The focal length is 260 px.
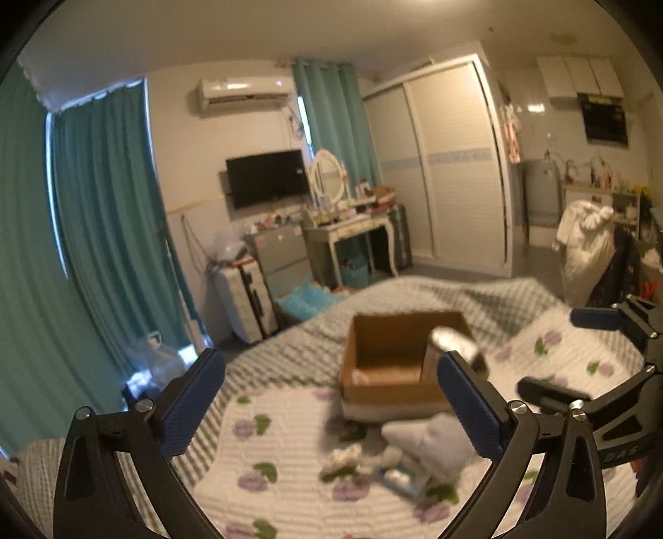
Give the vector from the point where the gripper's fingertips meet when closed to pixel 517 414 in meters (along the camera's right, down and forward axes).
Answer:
(0.061, 0.009, -0.074)

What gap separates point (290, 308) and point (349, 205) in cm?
124.5

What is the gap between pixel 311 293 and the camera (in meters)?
1.681

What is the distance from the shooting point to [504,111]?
161.8 cm

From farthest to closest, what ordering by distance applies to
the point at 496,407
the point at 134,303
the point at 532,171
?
the point at 532,171, the point at 134,303, the point at 496,407

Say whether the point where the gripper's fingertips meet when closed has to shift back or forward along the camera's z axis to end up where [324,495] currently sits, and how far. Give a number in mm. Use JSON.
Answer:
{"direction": "forward", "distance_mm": 123}

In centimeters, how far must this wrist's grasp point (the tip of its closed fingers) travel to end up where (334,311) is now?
59.4

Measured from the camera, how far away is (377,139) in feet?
8.521

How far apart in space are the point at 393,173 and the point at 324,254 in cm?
131.0

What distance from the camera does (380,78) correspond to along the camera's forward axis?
2.542 metres

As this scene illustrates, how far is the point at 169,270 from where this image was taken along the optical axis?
5.750 ft

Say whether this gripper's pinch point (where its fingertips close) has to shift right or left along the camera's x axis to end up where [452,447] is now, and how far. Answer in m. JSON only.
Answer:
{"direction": "right", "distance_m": 0.149}

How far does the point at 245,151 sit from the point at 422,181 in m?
1.734

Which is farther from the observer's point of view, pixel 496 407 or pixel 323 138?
pixel 323 138

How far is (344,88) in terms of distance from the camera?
2303 millimetres

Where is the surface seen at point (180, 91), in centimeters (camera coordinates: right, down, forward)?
(-125.8, -158.6, 145.1)

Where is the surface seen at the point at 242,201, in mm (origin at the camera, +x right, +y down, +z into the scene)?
(-696, -630, 1927)

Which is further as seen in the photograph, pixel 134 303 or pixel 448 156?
pixel 448 156

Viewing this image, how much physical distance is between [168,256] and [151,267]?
0.172 metres

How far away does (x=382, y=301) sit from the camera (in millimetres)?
718

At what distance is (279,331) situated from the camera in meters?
1.910

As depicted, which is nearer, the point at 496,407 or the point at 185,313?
the point at 496,407

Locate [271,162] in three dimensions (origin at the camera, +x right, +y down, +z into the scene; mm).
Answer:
(-488, -998, 2000)

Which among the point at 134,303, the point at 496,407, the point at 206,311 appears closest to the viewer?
the point at 496,407

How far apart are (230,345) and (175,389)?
6.779 feet

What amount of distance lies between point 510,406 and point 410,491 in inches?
11.36

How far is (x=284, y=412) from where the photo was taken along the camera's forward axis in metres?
0.396
